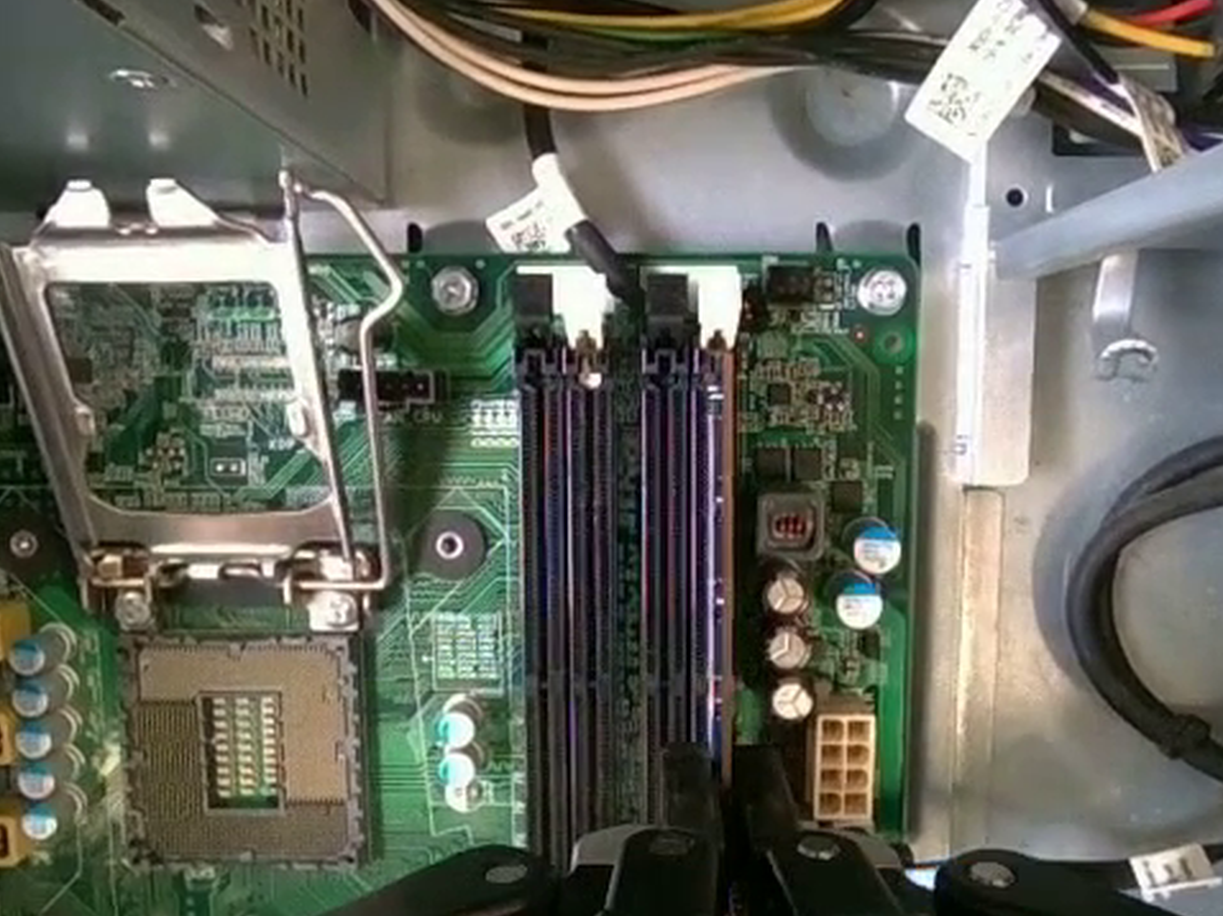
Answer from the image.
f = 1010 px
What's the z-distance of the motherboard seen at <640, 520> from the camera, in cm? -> Roughly 16.4 centimetres.
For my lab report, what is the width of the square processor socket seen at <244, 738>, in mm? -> Probably around 41 millimetres.
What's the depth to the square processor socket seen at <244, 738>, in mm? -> 178 millimetres, roughly.
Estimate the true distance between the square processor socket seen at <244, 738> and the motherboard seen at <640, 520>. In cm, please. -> 8.2 centimetres or so.
